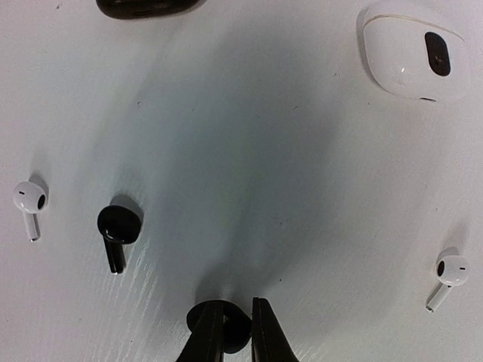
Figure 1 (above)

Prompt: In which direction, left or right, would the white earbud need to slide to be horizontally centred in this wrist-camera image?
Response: right

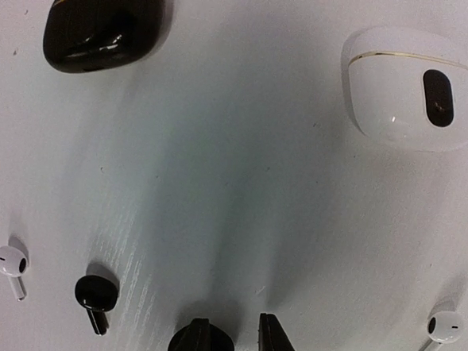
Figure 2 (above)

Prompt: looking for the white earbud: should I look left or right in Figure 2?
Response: left

